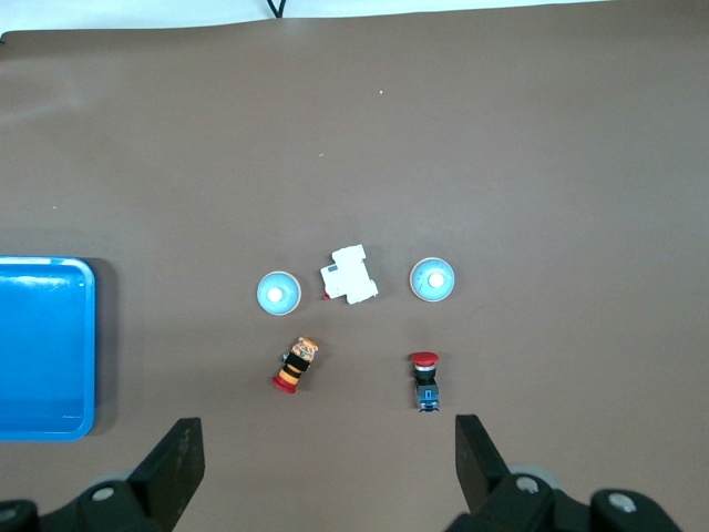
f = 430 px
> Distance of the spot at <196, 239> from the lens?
Its depth is about 63.2 centimeters.
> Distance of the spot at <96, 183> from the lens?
Its depth is about 63.2 centimeters.
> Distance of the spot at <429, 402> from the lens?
Its depth is about 59.7 centimeters.
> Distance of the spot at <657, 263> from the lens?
Its depth is about 62.8 centimeters.
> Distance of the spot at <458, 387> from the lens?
Its depth is about 63.3 centimeters.
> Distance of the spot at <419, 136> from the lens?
Its depth is about 62.8 centimeters.
